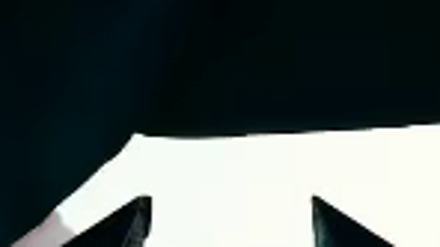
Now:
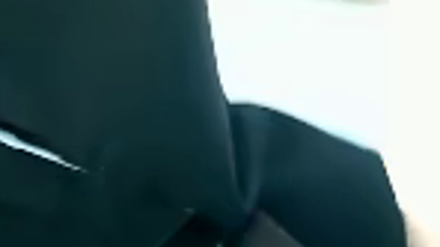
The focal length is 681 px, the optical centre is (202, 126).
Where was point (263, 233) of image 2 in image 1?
on the gripper
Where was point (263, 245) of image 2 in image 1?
on the gripper
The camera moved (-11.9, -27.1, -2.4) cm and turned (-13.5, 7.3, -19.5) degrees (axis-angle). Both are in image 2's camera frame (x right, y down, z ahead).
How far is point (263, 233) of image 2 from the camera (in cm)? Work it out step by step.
Match in image 1: it moves with the camera, so can't triangulate
Depth by eye ≈ 14.0 cm
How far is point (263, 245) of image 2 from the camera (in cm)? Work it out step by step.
Match in image 1: it moves with the camera, so can't triangulate
Depth by eye ≈ 13.4 cm
